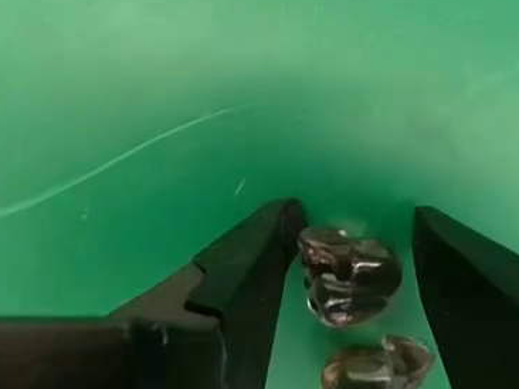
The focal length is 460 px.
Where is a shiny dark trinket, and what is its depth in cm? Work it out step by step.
Location: (346, 274)
Endpoints: (305, 281), (399, 264)
Size in pixels = sqrt((399 - 305)^2 + (281 - 264)^2) = 96 px
Physical size ≈ 2.0 cm
Depth = focal length * physical size / size in pixels = 460 * 2.0 / 96 = 9.6 cm
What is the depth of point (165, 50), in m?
0.096
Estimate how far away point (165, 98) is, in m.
0.097
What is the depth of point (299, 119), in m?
0.098
